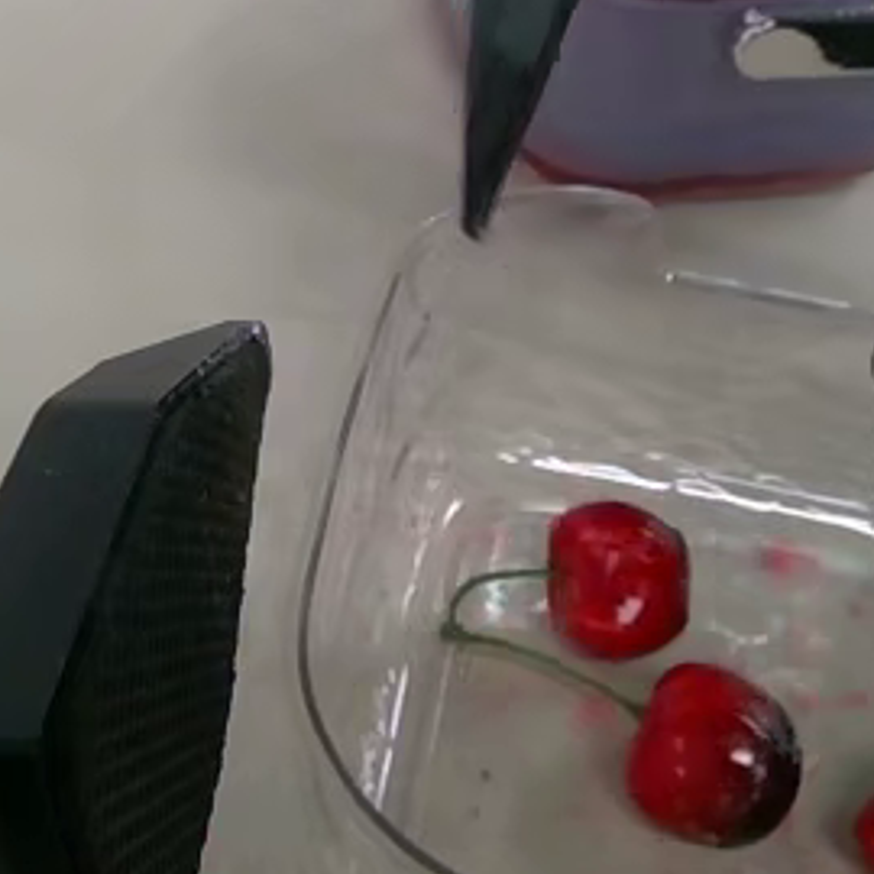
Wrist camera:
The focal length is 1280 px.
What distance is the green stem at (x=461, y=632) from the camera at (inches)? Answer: 10.4 in
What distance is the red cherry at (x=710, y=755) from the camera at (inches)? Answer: 9.0 in
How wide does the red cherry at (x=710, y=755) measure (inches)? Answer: 1.2 in
